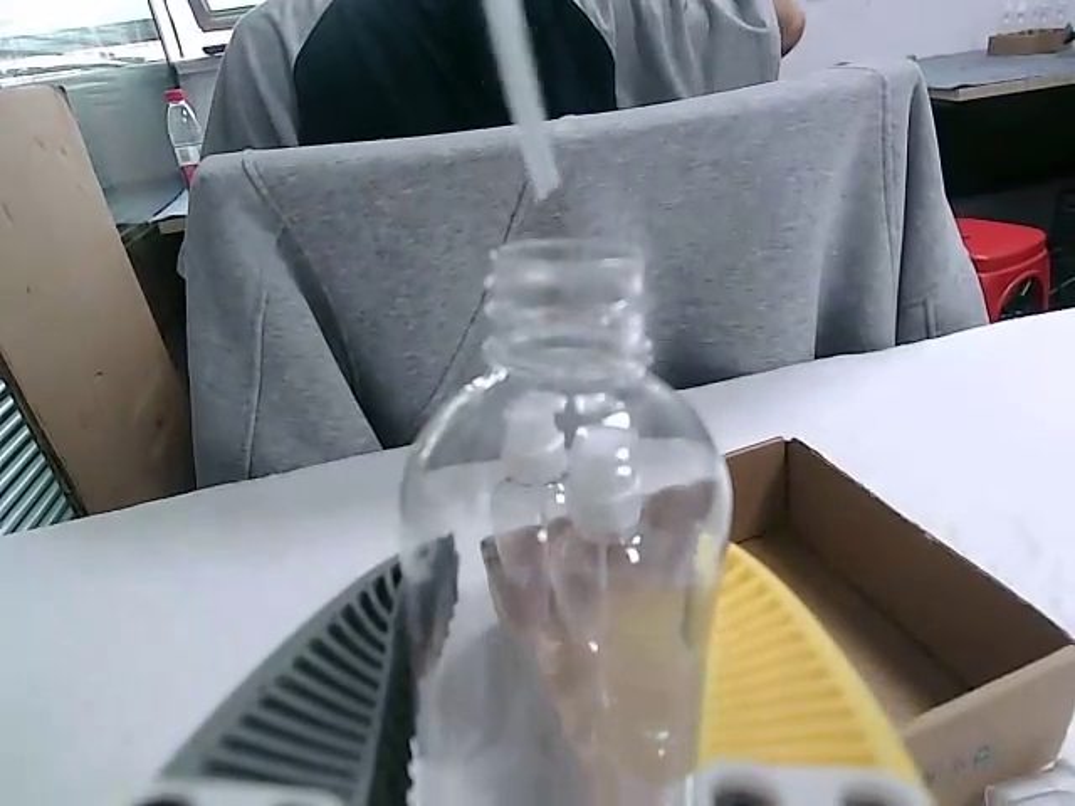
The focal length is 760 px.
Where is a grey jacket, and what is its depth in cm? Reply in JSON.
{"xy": [785, 209], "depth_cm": 48.7}
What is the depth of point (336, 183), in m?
0.443
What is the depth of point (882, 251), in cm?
53.0
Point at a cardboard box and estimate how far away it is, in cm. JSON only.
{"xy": [968, 670], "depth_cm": 28.6}
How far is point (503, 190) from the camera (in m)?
0.447
